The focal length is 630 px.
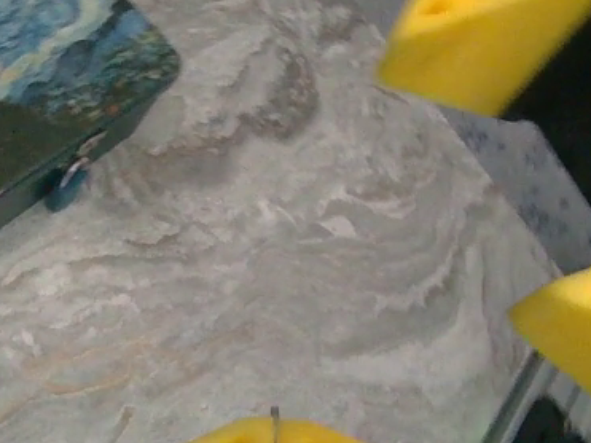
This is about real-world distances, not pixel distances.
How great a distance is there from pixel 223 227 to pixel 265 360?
0.321 ft

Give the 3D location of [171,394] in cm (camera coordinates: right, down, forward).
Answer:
(-7.4, 10.3, 37.1)

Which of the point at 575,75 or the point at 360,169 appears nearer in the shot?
the point at 575,75

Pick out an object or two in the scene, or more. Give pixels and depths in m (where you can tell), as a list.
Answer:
- key (274, 426)
- tiny teal padlock (70, 179): 0.353 m

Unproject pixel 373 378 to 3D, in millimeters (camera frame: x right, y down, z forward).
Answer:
(57, 116, 464)

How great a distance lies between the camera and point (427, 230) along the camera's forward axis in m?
0.571

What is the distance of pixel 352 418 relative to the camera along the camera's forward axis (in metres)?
0.439

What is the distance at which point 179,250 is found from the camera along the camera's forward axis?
1.358 ft

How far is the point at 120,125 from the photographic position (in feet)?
1.199

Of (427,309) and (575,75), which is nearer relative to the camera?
(575,75)

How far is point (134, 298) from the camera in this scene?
1.253ft

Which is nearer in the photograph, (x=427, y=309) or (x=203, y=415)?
(x=203, y=415)

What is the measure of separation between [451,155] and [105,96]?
402 mm

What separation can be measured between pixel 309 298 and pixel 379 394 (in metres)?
0.087

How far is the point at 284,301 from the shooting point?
0.446m

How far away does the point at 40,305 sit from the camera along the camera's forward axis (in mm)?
348

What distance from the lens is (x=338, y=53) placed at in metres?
0.606

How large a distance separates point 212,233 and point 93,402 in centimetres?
14.2
